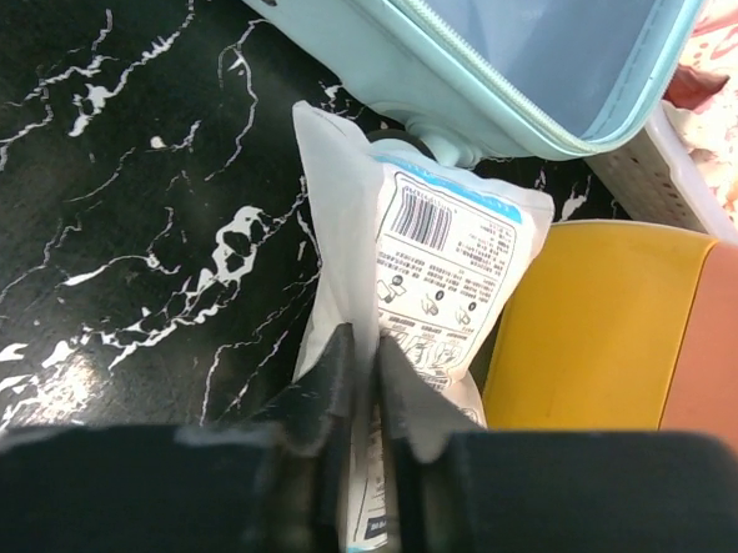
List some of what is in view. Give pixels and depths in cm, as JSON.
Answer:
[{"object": "wheel", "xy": [437, 142], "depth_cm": 26.2}, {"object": "white packet", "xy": [431, 266], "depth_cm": 14.3}]

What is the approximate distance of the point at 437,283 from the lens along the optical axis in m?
0.146

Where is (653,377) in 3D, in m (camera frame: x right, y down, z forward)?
(0.094, 0.033, 0.159)

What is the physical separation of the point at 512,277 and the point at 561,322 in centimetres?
4.8

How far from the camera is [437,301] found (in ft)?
0.483

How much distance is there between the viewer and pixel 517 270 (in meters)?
0.161

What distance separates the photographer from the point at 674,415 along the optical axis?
0.500ft

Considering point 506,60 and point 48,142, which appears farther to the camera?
point 506,60

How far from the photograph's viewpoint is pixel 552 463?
0.104 feet

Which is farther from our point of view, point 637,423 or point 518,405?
point 518,405

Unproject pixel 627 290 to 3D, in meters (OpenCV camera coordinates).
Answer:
(0.093, 0.005, 0.173)

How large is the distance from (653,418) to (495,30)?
0.235m

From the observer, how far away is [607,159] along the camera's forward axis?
1.090 ft

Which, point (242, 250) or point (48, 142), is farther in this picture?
point (242, 250)

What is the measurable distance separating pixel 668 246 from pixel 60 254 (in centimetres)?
25.2

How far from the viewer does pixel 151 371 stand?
0.818ft

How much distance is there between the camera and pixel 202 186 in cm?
25.0

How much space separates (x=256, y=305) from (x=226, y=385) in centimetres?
4.7
